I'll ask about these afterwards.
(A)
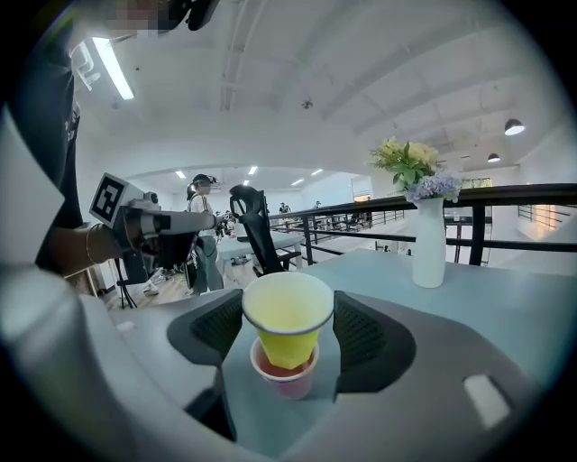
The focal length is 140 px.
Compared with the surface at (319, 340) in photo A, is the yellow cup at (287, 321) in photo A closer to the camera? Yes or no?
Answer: yes
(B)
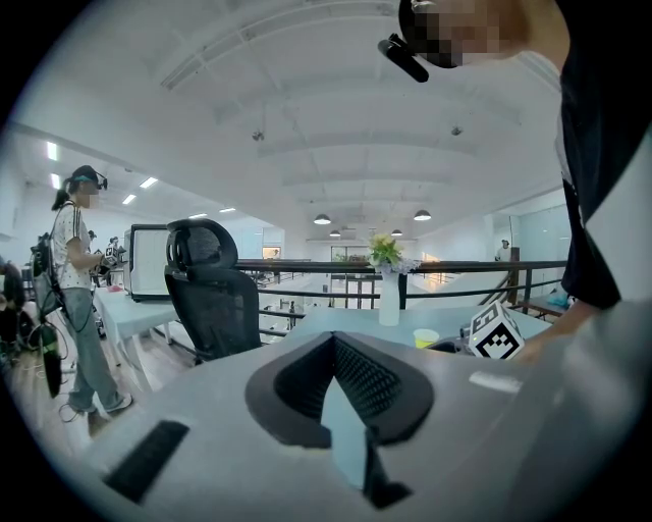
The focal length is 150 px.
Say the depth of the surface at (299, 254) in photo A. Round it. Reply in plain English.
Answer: Somewhere near 1.3m.
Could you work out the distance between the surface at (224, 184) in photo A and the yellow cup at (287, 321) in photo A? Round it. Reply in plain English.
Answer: They're about 5.5m apart.
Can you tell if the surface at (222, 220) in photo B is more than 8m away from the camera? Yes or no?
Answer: no
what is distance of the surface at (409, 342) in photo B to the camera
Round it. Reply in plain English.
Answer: Estimated at 0.5m.
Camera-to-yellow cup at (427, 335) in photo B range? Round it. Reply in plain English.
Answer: 0.4m from the camera.
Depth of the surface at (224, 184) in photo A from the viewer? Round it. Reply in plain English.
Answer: The camera is 4.7m from the surface at (224, 184) in photo A.
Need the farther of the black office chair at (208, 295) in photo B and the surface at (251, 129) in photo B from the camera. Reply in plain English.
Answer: Farther: the surface at (251, 129) in photo B
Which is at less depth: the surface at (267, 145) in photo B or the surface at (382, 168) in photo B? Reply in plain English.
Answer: The surface at (267, 145) in photo B is the nearer one.
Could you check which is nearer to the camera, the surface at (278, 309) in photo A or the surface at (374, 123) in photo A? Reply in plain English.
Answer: The surface at (278, 309) in photo A is closest.
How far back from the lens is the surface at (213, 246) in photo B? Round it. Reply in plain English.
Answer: The surface at (213, 246) in photo B sits about 0.4m away.
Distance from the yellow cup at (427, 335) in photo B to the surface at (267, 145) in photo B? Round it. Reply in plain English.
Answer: It comes to 4.2m.
